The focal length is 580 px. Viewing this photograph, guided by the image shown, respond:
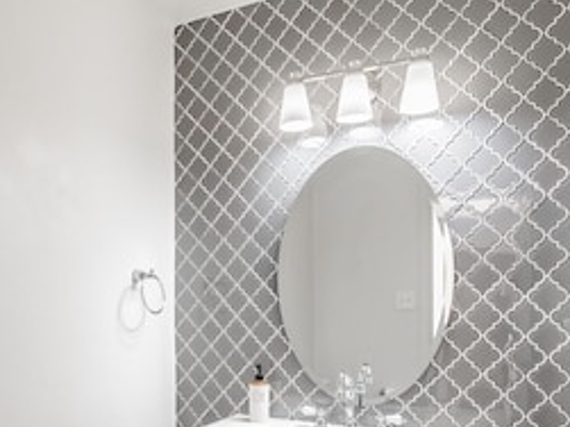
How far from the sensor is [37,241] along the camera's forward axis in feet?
5.55

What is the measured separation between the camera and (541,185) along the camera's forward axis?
198 centimetres

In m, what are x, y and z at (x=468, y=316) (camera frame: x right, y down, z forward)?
(0.59, 0.36, 1.99)

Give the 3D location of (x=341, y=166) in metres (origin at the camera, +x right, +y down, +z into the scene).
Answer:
(0.18, -0.15, 2.22)

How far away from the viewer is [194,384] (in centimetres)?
230

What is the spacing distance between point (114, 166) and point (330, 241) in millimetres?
840

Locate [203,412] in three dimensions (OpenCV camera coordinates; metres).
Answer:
(-0.34, 0.83, 2.26)

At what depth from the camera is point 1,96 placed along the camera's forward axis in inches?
64.1

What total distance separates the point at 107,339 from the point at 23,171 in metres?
0.66

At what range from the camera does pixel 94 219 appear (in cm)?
197

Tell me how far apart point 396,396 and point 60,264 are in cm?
123

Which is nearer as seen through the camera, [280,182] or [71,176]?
[71,176]

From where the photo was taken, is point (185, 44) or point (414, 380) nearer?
point (414, 380)

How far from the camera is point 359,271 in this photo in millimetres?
2141

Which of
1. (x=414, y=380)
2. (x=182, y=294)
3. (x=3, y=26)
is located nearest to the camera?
(x=3, y=26)

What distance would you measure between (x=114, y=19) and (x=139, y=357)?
126 cm

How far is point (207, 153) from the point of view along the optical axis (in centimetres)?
244

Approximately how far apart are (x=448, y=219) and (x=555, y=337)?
19.5 inches

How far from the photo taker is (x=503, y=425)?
188cm

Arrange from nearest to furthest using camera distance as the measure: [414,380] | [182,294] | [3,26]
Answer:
[3,26] → [414,380] → [182,294]

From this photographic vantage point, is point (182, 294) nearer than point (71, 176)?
No

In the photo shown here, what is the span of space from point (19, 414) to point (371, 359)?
121cm

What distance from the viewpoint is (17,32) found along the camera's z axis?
5.67 feet
